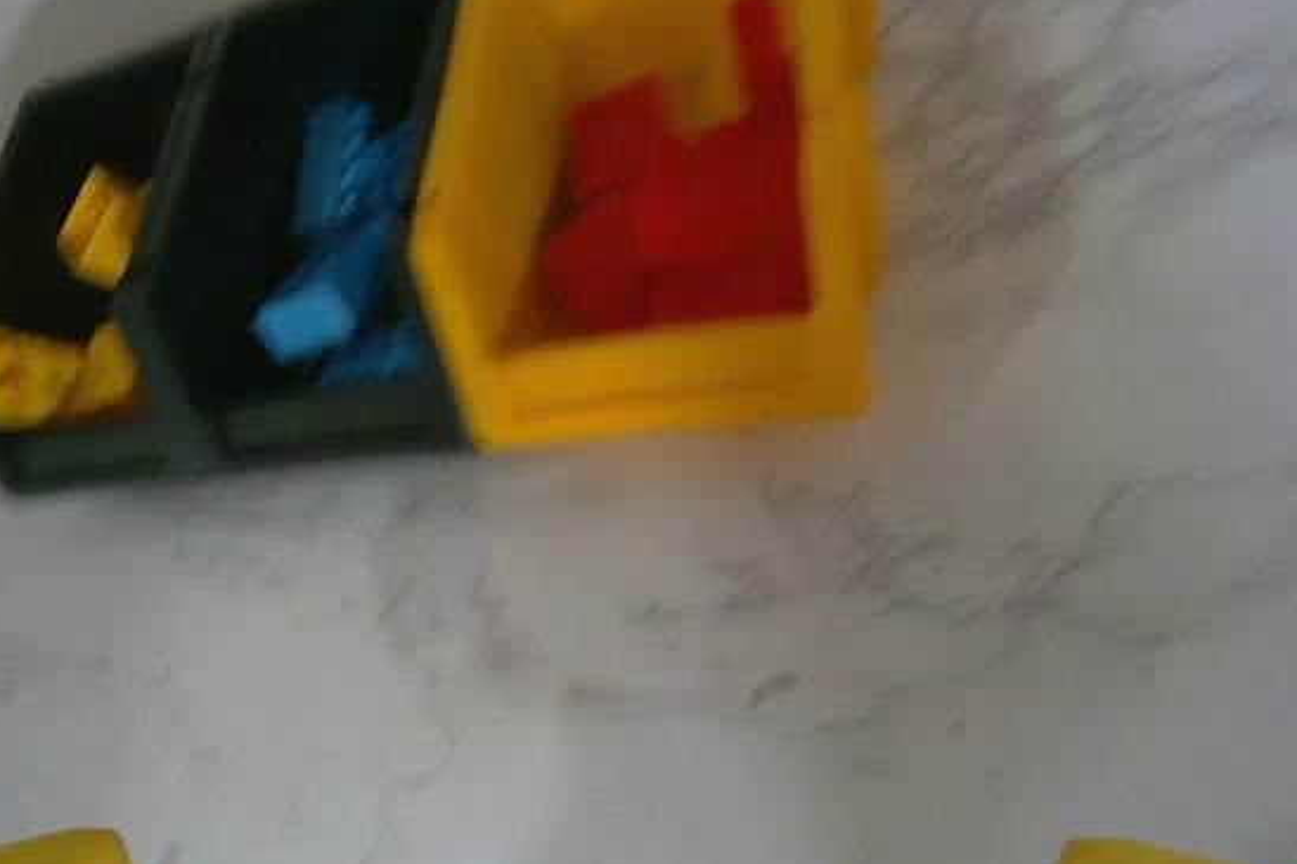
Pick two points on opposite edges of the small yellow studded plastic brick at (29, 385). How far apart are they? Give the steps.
Physical size: about 3.8 cm
Opposite edges: (29, 334), (29, 427)
Apparent size = 427 - 334 = 93 px
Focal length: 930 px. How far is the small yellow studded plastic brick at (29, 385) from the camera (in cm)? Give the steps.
Depth = focal length * physical size / apparent size = 930 * 3.8 / 93 = 38.0 cm
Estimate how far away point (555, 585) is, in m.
0.301
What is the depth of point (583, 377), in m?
0.272
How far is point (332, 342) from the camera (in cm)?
33.9
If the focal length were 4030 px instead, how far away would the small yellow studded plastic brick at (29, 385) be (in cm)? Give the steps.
Depth = focal length * physical size / apparent size = 4030 * 3.8 / 93 = 164.7 cm
